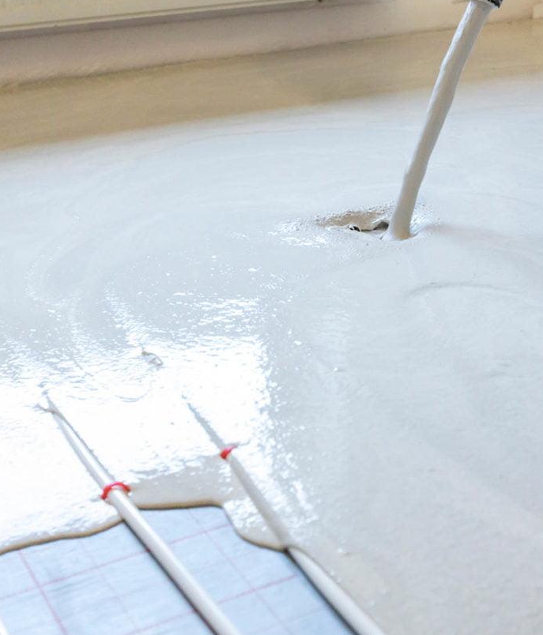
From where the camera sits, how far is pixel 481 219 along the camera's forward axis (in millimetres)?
1365

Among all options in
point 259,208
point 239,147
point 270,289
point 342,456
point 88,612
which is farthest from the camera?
point 239,147

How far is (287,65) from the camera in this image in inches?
96.1

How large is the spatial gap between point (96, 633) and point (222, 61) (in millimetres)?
2054

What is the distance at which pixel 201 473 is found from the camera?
0.82m

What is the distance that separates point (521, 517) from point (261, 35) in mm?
2059

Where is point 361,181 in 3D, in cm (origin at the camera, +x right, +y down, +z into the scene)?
(15, -22, 154)

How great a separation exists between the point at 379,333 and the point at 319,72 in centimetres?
145

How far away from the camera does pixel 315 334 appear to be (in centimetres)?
105

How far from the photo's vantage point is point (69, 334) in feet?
3.50

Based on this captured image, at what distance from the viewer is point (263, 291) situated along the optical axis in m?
1.16

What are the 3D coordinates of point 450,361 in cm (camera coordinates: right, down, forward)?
(19, 5, 99)

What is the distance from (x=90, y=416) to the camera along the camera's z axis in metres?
0.91

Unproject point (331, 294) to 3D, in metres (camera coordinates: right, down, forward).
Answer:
(0.07, -0.03, 1.14)

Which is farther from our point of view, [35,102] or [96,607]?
[35,102]

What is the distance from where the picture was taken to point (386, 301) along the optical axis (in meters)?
1.12

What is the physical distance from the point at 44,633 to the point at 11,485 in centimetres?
18

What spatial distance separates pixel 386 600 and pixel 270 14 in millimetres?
2153

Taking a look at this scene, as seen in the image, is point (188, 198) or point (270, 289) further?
point (188, 198)

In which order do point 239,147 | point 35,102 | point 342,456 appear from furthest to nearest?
point 35,102
point 239,147
point 342,456

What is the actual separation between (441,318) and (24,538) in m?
0.53

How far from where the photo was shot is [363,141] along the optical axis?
1.76 metres

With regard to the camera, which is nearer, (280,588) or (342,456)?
(280,588)
